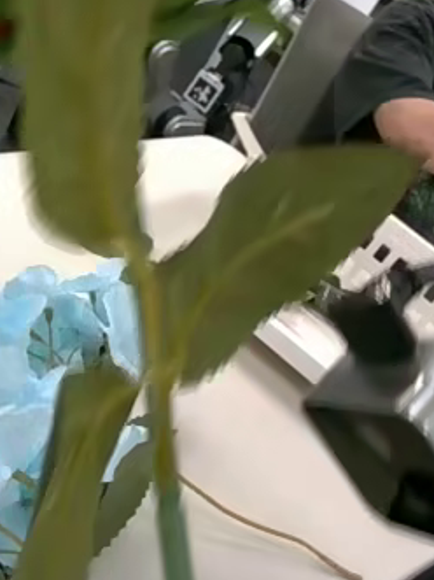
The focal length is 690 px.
### I'm trying to tell which is farther from the camera, the spot at (198, 414) or the spot at (315, 86).
the spot at (315, 86)

### Depth to the spot at (118, 533), please. (in centimeters)
approx. 37.4cm

### Tell me the distance from the viewpoint to the spot at (142, 563). (in centimeters)
approx. 39.8cm

### Could you check if the spot at (63, 332) is closer to the camera than 27cm? (yes/no)
no

### Estimate depth: the spot at (70, 286). (in centimeters)
approx. 42.3cm

### Tell me the distance from the camera to the spot at (14, 214). (in centimeters)
approx. 60.6cm

### Distance from the spot at (315, 86) to the spot at (63, 332) (centimeters)?
approx. 115.4cm

